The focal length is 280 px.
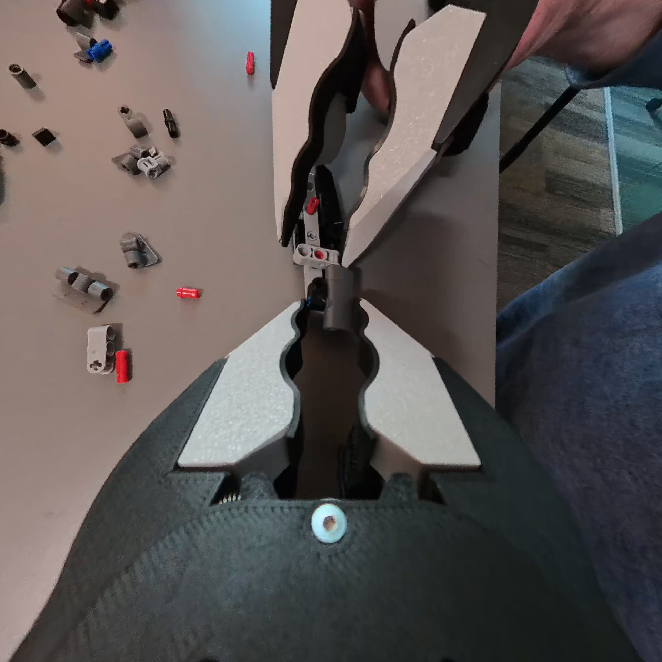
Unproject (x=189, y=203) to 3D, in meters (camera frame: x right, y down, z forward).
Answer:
(-0.082, -0.074, 0.162)

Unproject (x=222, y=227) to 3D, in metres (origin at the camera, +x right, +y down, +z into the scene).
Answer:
(-0.063, -0.060, 0.161)

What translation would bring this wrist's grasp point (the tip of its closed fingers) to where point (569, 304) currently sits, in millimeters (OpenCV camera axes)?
(142, 0, 14)

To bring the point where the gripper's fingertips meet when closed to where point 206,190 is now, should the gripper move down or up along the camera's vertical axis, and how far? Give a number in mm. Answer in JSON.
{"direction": "up", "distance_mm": 68}

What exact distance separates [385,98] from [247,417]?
0.18m

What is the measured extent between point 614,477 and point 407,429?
11.1cm

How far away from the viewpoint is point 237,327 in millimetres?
150

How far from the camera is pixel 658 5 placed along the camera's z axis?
14.6 centimetres

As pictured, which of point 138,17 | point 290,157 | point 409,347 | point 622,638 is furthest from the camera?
point 138,17

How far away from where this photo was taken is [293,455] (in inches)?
2.96

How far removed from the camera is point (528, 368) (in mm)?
164

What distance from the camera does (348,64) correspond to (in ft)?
0.38

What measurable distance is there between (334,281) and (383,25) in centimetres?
22.7

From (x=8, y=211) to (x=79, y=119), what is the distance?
6.7 cm

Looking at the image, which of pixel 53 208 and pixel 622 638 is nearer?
pixel 622 638

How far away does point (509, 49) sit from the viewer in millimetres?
95

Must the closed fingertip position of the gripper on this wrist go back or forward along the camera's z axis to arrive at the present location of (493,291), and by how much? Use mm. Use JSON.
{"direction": "forward", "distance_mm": 28}

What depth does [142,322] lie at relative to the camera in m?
0.14

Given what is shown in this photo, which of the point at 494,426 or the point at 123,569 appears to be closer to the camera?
the point at 123,569

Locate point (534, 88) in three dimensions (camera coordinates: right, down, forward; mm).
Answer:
(1203, -1432, 1638)

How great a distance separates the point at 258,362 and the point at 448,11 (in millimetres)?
138

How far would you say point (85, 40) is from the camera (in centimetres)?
16.6

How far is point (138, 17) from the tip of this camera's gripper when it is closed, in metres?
0.23

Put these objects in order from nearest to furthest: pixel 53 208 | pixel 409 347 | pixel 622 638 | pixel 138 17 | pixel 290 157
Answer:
1. pixel 622 638
2. pixel 409 347
3. pixel 290 157
4. pixel 53 208
5. pixel 138 17

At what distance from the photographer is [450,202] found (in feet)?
0.62

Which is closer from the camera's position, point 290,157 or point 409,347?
point 409,347

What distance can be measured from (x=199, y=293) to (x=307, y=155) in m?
0.09
